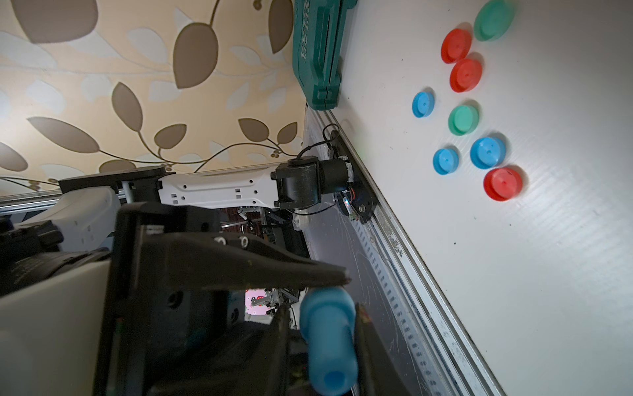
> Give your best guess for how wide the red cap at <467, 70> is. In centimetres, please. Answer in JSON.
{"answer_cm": 2.6}
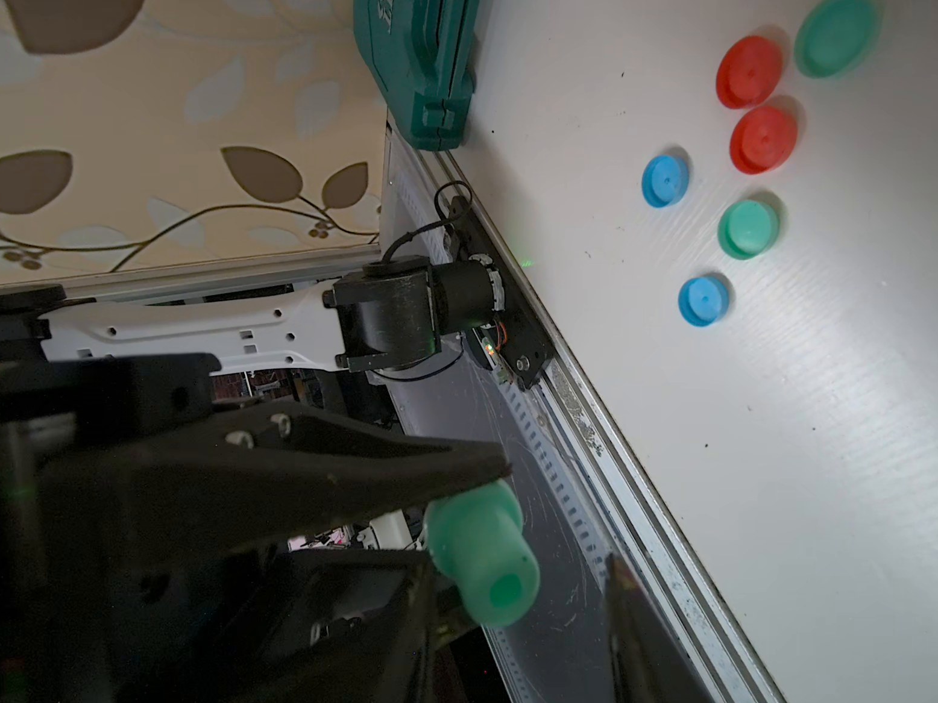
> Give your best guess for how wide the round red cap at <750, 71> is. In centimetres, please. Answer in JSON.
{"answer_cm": 2.7}
